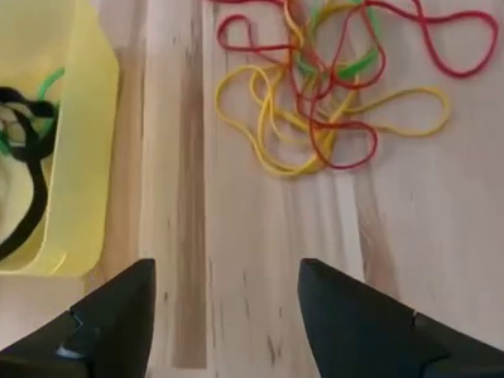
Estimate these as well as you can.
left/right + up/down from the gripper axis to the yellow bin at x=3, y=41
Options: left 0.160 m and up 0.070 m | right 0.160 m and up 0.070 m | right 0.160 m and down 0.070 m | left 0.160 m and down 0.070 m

left 0.160 m and up 0.070 m

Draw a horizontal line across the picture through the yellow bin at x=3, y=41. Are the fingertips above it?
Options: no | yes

no

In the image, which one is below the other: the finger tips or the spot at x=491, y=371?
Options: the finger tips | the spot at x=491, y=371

the spot at x=491, y=371

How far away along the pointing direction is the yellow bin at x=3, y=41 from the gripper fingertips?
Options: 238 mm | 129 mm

238 mm

